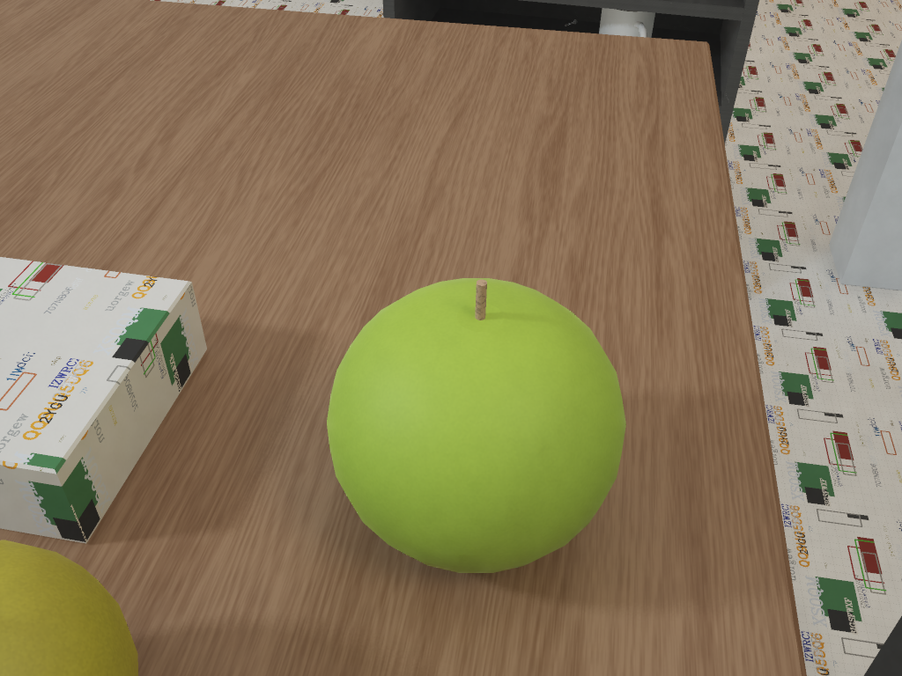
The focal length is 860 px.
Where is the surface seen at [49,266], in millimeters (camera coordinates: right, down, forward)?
(-134, -24, 288)

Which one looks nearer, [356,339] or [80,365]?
[356,339]

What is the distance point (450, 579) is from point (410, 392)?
6.6cm

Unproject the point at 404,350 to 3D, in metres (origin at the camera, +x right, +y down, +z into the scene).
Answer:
(-0.011, 0.003, 0.201)

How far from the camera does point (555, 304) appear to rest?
0.718 ft

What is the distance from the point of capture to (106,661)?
16.9 centimetres

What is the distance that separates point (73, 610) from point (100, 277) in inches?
5.58

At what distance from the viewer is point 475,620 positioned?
0.224 metres

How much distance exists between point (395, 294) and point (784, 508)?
1.083m

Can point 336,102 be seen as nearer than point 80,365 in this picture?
No

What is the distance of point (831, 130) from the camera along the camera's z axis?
2163 millimetres

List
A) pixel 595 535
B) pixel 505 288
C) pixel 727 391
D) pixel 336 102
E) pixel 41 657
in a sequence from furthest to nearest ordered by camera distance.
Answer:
pixel 336 102 → pixel 727 391 → pixel 595 535 → pixel 505 288 → pixel 41 657

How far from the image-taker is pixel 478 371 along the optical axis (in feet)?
0.637

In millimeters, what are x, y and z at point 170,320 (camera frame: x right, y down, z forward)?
(-88, -5, 272)

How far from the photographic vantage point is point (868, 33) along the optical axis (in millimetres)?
2670

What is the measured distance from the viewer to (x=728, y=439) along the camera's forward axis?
10.77 inches

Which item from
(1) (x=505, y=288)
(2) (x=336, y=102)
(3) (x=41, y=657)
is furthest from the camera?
(2) (x=336, y=102)

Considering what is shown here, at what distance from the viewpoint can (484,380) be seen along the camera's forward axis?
193mm

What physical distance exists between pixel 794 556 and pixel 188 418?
1.101 m

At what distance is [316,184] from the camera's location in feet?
1.282

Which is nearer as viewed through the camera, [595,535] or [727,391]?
[595,535]

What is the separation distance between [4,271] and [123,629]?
155 mm

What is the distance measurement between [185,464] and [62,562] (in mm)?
84
